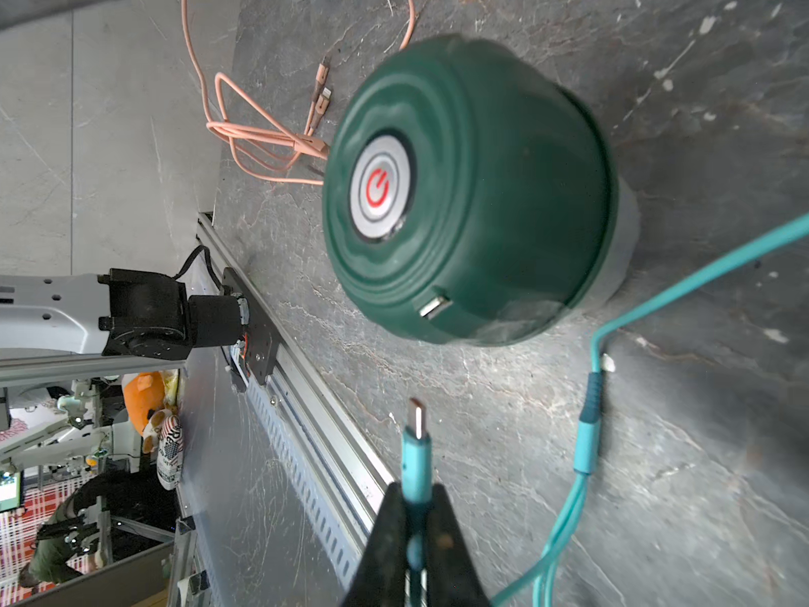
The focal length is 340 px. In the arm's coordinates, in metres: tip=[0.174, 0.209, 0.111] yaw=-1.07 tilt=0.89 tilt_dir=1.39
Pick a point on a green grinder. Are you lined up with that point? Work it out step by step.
Green grinder: pixel (467, 188)
Where the gripper would land if lowered vertically: (567, 422)
Gap right in the image ≈ 0.022 m (as if seen from straight overhead; perspective puts the point's pixel left of the landing spot)
Gap up in the image ≈ 0.073 m
Image right, in the arm's axes = (cos(yaw), sin(yaw)) = (cos(-1.07), sin(-1.07)) = (0.480, -0.877)
Image up, in the arm's axes = (-sin(yaw), cos(yaw)) = (0.877, 0.480)
Move = gap right × image right + gap up × image up = 0.022 × (0.480, -0.877) + 0.073 × (0.877, 0.480) = (0.075, 0.016) m
Target = tip + move = (0.174, 0.209) + (0.075, 0.016) = (0.249, 0.225) m
Distance to move = √(0.075² + 0.016²) = 0.077 m
Lined up (within 0.02 m)? 0.077 ≥ 0.02, so no
